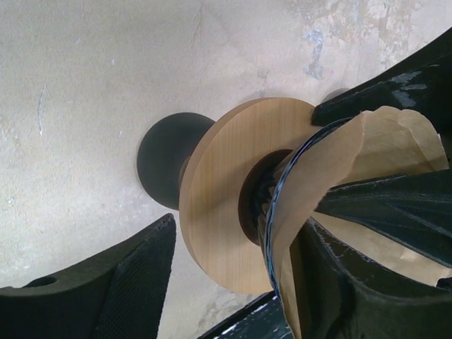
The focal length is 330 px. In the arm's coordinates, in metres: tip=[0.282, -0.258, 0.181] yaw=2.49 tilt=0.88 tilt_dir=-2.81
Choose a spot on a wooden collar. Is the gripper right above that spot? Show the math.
Wooden collar: at (219, 206)
Where the gripper would land: (237, 216)
Gap right in the picture ≈ 0.005 m (measured parallel to the ground, though from here the point appears left of the landing spot)
Gap up in the picture ≈ -0.002 m
Picture right, in the arm's axes = (cos(yaw), sin(yaw)) = (cos(2.49), sin(2.49)) = (-0.795, 0.606)
Picture up, in the arm's axes = (-sin(yaw), cos(yaw)) = (-0.606, -0.795)
Move = gap right × picture right + gap up × picture up = 0.005 × (-0.795, 0.606) + (-0.002) × (-0.606, -0.795) = (-0.003, 0.005) m
Target = tip + move = (0.282, -0.258) + (-0.003, 0.005) = (0.279, -0.253) m
Distance to move = √((-0.003)² + 0.005²) = 0.006 m
Lined up (within 0.02 m)? 0.006 < 0.02, so yes
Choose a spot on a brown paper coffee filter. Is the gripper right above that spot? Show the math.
Brown paper coffee filter: at (384, 146)
Where the gripper would land: (237, 216)
Gap right in the picture ≈ 0.044 m
Gap up in the picture ≈ 0.033 m
Picture right, in the arm's axes = (cos(yaw), sin(yaw)) = (cos(2.49), sin(2.49)) = (-0.795, 0.606)
Picture up, in the arm's axes = (-sin(yaw), cos(yaw)) = (-0.606, -0.795)
Move = gap right × picture right + gap up × picture up = 0.044 × (-0.795, 0.606) + 0.033 × (-0.606, -0.795) = (-0.055, 0.000) m
Target = tip + move = (0.282, -0.258) + (-0.055, 0.000) = (0.227, -0.258) m
Distance to move = √((-0.055)² + 0.000²) = 0.055 m
Lined up (within 0.02 m)? 0.055 ≥ 0.02, so no
